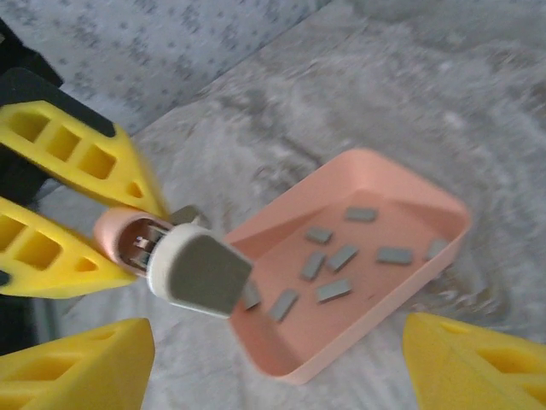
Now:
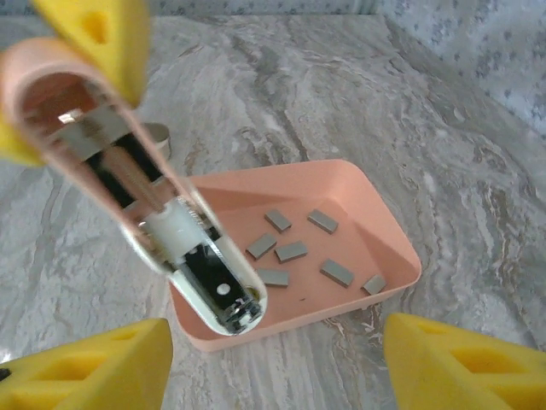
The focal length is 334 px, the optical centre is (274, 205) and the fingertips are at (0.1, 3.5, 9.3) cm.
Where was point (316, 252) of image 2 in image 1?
[366, 246]
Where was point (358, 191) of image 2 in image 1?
[380, 170]
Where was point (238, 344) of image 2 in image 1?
[327, 365]
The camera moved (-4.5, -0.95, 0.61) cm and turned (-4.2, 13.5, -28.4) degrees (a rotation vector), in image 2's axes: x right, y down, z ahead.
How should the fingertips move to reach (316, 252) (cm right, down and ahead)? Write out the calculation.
In image 1: (366, 246)
Lens distortion: small
With the camera's turn undone = (366, 246) rotated by (4.2, -13.5, 28.4) degrees = (264, 240)
Parallax in x = 264 - 316 = -52 px
Pixels from centre = 264 - 274 = -10 px
Depth = (focal length * move right - pixels from centre * move ahead) / parallax = (334 * (-4.5) - (-10) * 0.61) / (-52) = (-1503 - (-6.1)) / (-52) = -1496.9 / (-52) = 28.8 cm
Right of the camera = (x - centre x) * depth / focal length = (316 - 274) * 28.8 / 334 = 3.6 cm
Down from the camera = (y - centre y) * depth / focal length = (252 - 205) * 28.8 / 334 = 4.1 cm
From the fingertips = (right, down, depth) - fingertips = (3.6, 4.1, 28.8) - (0.1, 3.5, 9.3) = (3.5, 0.6, 19.5) cm
Between the fingers? no
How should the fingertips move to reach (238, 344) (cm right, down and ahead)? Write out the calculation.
In image 1: (327, 365)
Lens distortion: small
With the camera's turn undone = (327, 365) rotated by (4.2, -13.5, 28.4) degrees = (175, 326)
Parallax in x = 175 - 238 = -63 px
Pixels from centre = 175 - 274 = -99 px
Depth = (focal length * move right - pixels from centre * move ahead) / parallax = (334 * (-4.5) - (-99) * 0.61) / (-63) = (-1503 - (-60.39)) / (-63) = -1442.61 / (-63) = 22.9 cm
Right of the camera = (x - centre x) * depth / focal length = (238 - 274) * 22.9 / 334 = -2.5 cm
Down from the camera = (y - centre y) * depth / focal length = (344 - 205) * 22.9 / 334 = 9.5 cm
From the fingertips = (right, down, depth) - fingertips = (-2.5, 9.5, 22.9) - (0.1, 3.5, 9.3) = (-2.6, 6.0, 13.6) cm
Between the fingers? no
